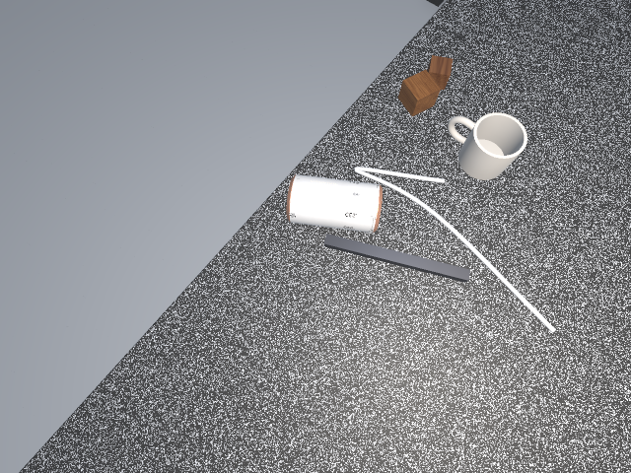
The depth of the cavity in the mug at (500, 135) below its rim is 5.9 centimetres.
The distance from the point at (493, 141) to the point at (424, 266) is 22.8 centimetres.
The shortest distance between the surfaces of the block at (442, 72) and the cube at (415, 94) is 0.7 centimetres.
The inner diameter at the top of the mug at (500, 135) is 6.3 centimetres.
